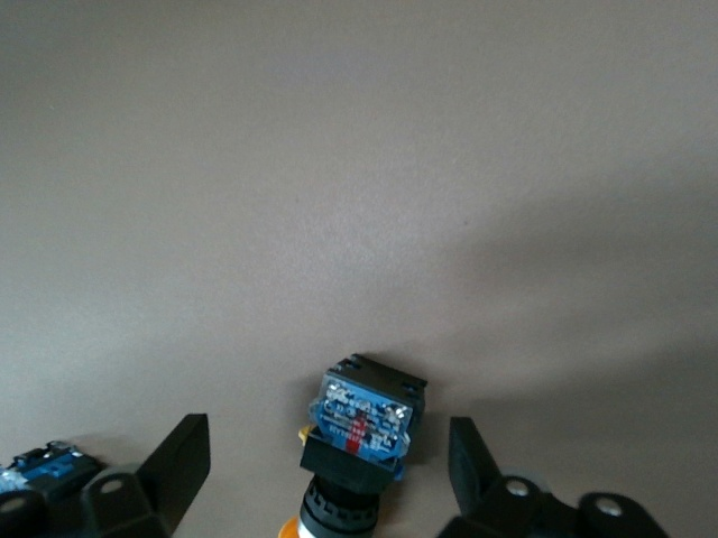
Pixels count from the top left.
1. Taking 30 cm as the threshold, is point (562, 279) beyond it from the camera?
no
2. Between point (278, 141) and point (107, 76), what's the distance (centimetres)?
approx. 10.0 cm
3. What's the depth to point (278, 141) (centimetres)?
approx. 18.0 cm
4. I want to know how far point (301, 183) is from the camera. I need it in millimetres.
approx. 178 mm
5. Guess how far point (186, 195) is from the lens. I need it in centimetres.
approx. 19.7 cm
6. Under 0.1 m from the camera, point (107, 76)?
no
